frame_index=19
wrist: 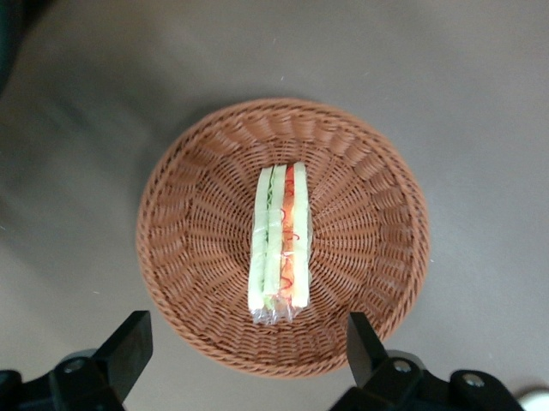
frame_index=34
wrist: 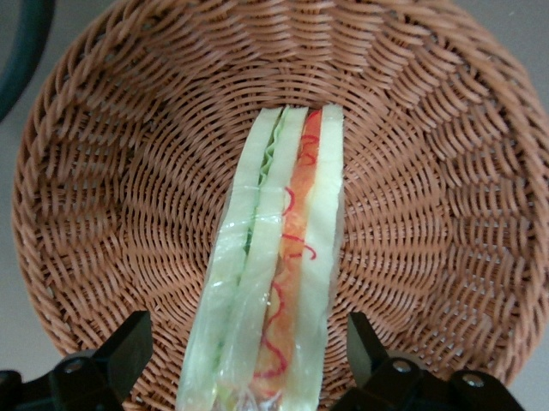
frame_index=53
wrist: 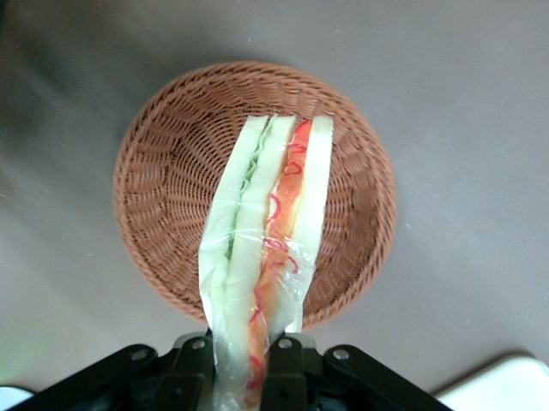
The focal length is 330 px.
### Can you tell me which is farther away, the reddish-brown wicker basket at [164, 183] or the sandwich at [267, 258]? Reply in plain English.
My answer is the reddish-brown wicker basket.

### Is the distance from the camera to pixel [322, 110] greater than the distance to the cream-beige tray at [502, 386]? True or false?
false

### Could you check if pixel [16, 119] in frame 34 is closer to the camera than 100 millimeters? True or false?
false

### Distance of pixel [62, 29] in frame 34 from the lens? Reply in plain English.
206 millimeters.

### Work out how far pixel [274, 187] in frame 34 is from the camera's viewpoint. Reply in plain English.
It's roughly 147 millimeters from the lens.

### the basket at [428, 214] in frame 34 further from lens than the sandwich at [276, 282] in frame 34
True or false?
true

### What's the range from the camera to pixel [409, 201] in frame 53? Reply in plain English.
Maybe 371 millimeters.

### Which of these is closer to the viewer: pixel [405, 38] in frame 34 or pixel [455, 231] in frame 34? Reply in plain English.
Pixel [405, 38] in frame 34 is in front.

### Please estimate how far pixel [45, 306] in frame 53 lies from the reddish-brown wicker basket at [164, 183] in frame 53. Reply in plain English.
Roughly 279 millimeters.

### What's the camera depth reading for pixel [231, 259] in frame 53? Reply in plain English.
Pixel [231, 259] in frame 53 sits about 133 millimeters away.

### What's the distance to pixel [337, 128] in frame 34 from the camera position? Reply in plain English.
That's 168 millimeters.

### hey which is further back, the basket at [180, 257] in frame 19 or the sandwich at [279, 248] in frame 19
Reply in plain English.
the basket

